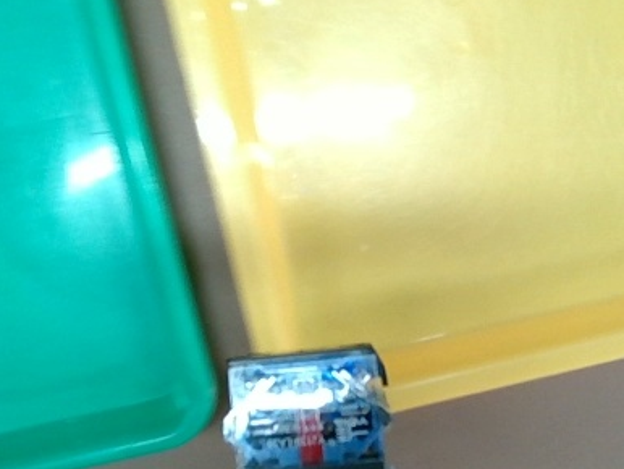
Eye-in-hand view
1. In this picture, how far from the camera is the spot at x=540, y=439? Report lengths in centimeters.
about 33.7cm
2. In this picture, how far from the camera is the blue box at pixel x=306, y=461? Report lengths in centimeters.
about 14.2cm
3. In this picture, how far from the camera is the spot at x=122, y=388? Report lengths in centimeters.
about 32.9cm
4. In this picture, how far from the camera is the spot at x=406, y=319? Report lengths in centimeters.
about 32.7cm
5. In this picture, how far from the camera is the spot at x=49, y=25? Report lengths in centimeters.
about 31.3cm
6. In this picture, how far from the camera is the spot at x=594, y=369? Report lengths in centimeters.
about 33.4cm
